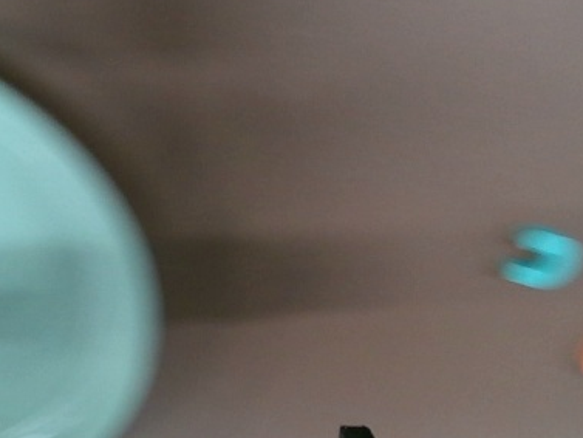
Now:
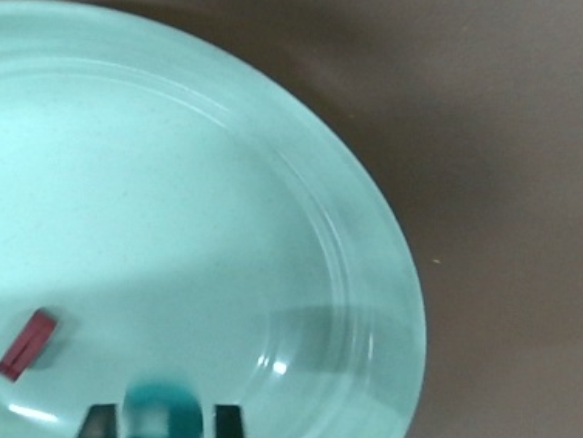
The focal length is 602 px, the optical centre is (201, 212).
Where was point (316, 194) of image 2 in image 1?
[73, 208]
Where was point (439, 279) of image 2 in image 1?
[176, 282]
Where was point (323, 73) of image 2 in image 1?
[93, 113]
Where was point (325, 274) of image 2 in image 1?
[80, 271]
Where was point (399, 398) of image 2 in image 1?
[130, 372]
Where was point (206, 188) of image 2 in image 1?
out of view
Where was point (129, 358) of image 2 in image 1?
out of view
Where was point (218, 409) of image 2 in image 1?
on the gripper
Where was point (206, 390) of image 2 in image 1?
out of view
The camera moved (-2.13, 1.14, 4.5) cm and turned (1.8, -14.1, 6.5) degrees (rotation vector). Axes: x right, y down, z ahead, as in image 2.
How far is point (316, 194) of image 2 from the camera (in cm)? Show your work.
In image 1: (73, 208)
Lens distortion: small
Corrected for the turn = (73, 208) rotated by (-1.8, 14.1, -6.5) degrees = (224, 233)
Shift in x = 224 - 316 = -92 px
Pixels from centre = 224 - 201 = 23 px
Depth = (focal length × move right - pixels from centre × move ahead) / shift = (602 × (-2.13) - 23 × 4.5) / (-92) = (-1282.26 - 103.5) / (-92) = -1385.76 / (-92) = 15.1 cm
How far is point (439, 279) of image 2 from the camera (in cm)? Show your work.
In image 1: (176, 282)
Lens distortion: small
Corrected for the turn = (176, 282) rotated by (-1.8, 14.1, -6.5) degrees = (335, 297)
Shift in x = 335 - 439 = -104 px
Pixels from centre = 335 - 201 = 134 px
Depth = (focal length × move right - pixels from centre × move ahead) / shift = (602 × (-2.13) - 134 × 4.5) / (-104) = (-1282.26 - 603) / (-104) = -1885.26 / (-104) = 18.1 cm
